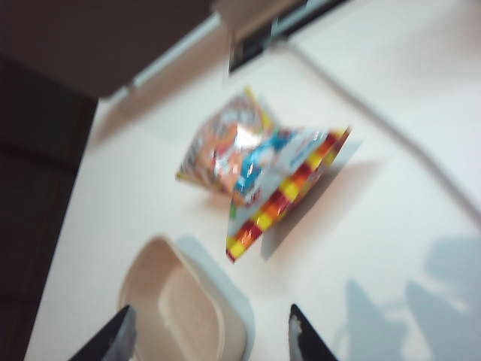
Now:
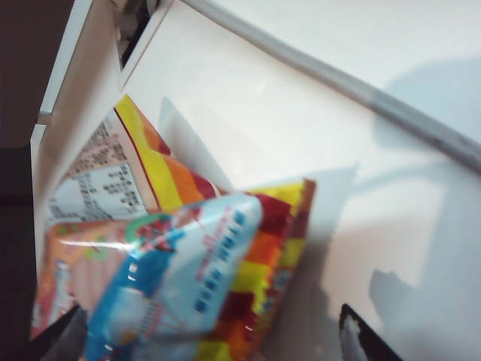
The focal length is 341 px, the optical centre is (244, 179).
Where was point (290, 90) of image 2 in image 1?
[339, 109]
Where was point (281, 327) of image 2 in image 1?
[301, 208]
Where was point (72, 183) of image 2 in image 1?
[234, 113]
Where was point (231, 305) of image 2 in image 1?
[302, 168]
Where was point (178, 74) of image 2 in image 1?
[274, 88]
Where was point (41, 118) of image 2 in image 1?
[131, 87]
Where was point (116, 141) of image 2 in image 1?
[250, 105]
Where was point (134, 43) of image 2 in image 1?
[246, 63]
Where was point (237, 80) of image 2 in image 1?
[312, 99]
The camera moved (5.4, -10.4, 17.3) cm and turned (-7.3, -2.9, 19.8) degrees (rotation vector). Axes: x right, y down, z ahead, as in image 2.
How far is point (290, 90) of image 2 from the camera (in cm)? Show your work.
In image 1: (339, 109)
Lens distortion: small
Without the rotation = (339, 109) rotated by (7.3, 2.9, -19.8) degrees = (323, 29)
Shift in y = 29 - 90 = -61 px
Pixels from centre = 29 - 179 = -150 px
Depth = (focal length * move down - pixels from centre * move ahead) / shift = (341 * (-10.4) - (-150) * 17.3) / (-61) = (-3546.4 - (-2595)) / (-61) = -951.4 / (-61) = 15.6 cm
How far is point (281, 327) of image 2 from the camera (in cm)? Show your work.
In image 1: (301, 208)
Lens distortion: small
Without the rotation = (301, 208) rotated by (7.3, 2.9, -19.8) degrees = (318, 141)
Shift in y = 141 - 327 = -186 px
Pixels from centre = 141 - 179 = -38 px
Depth = (focal length * move down - pixels from centre * move ahead) / shift = (341 * (-10.4) - (-38) * 17.3) / (-186) = (-3546.4 - (-657.4)) / (-186) = -2889 / (-186) = 15.5 cm
